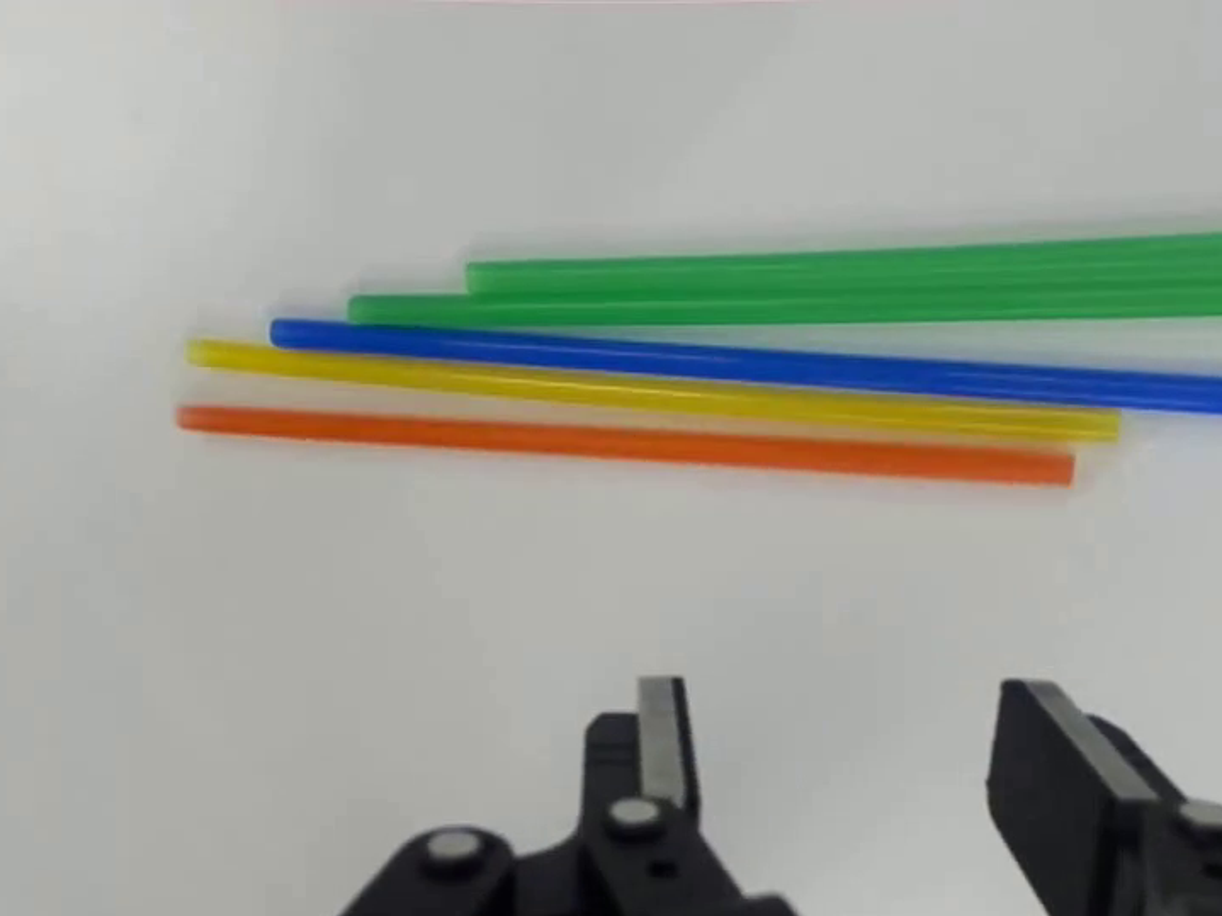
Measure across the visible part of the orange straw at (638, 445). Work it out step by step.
True span ≈ 25.3 cm
Edges: (178, 421), (1073, 468)
Span in pixels = √((1073 - 178)² + (468 - 421)²) = 896 px
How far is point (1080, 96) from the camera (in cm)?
23.9
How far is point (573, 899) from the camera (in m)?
0.118
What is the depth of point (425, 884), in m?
0.112
